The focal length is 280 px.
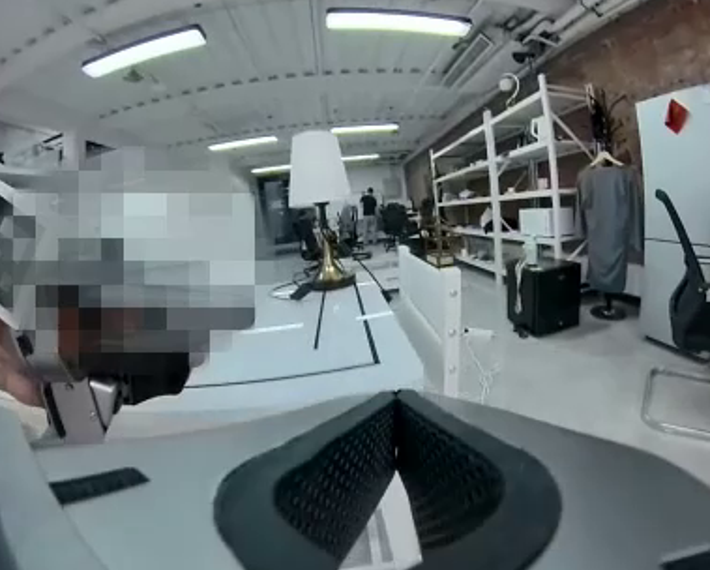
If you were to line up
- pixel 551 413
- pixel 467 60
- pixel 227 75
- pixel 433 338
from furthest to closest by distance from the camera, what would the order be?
pixel 227 75
pixel 467 60
pixel 551 413
pixel 433 338

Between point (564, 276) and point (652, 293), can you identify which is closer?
point (652, 293)

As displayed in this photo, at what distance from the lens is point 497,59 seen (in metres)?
2.28

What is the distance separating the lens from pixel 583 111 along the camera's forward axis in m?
1.83

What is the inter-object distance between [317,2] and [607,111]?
101.85 inches

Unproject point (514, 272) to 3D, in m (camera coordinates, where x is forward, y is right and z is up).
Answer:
(1.873, 1.170, 0.073)

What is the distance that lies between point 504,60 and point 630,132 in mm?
1665

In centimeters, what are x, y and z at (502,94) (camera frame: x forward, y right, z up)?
(298.4, 196.0, 258.9)

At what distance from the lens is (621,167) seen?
1.33 meters

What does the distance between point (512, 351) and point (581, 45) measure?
2903 mm

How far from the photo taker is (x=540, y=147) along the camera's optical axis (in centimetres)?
191.5

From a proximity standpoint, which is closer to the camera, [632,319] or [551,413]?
[551,413]

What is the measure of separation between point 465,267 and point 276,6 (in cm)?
407.8

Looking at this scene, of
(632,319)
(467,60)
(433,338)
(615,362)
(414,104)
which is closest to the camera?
(433,338)

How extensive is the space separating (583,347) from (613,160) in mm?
1357

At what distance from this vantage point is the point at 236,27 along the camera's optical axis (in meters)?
1.99

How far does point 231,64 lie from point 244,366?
3.71 m

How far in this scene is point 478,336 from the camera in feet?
6.36

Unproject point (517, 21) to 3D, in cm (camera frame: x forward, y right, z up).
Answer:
(185.1, 158.4, 269.4)

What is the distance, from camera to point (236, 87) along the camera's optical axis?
3183 millimetres

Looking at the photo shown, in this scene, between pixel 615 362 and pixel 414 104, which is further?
pixel 414 104

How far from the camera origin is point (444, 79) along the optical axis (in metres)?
3.05

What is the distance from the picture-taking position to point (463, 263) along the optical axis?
14.100 ft
